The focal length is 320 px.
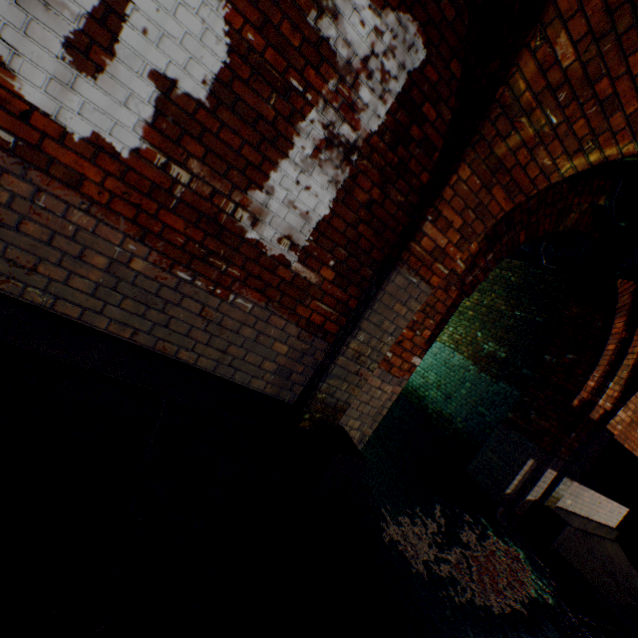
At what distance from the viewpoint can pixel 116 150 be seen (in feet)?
6.10

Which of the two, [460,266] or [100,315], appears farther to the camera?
[460,266]

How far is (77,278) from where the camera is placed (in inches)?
78.6

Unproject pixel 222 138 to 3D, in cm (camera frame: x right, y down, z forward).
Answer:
(-61, -115, 203)

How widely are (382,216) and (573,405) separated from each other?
469 cm

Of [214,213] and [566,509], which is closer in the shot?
[214,213]

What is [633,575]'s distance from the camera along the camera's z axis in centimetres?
664

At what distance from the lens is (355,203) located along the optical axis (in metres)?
2.51

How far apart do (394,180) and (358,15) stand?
1055 mm

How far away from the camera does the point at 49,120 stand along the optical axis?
1.71m

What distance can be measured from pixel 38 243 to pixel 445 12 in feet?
10.2

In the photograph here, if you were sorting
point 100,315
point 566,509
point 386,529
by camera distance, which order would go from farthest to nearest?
point 566,509 → point 386,529 → point 100,315

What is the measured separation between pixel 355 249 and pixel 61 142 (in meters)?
1.98

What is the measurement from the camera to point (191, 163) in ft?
6.63

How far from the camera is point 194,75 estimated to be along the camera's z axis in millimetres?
1878

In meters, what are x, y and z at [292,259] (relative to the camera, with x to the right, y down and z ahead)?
(-0.20, -0.46, 2.47)

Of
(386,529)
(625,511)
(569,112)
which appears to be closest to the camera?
(569,112)

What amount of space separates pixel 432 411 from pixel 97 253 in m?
7.28

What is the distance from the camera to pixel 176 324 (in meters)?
2.31

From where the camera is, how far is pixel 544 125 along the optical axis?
2314 millimetres

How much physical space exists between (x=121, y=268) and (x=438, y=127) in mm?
2583

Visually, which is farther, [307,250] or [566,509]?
[566,509]

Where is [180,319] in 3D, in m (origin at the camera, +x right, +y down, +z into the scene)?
(-1.00, 0.00, 2.31)
